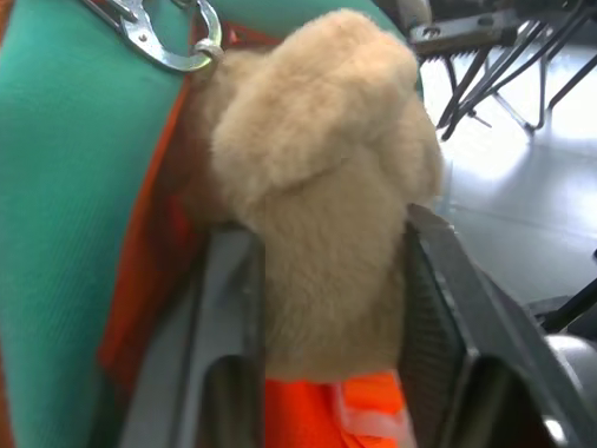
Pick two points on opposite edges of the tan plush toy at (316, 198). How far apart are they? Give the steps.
True size ≈ 6.2 cm
Endpoints: (276, 46), (363, 373)
Size in the image = √((363 − 276)² + (373 − 46)²) = 338 px
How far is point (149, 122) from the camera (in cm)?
7.7
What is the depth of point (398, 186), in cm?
8.8
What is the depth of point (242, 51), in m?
0.092
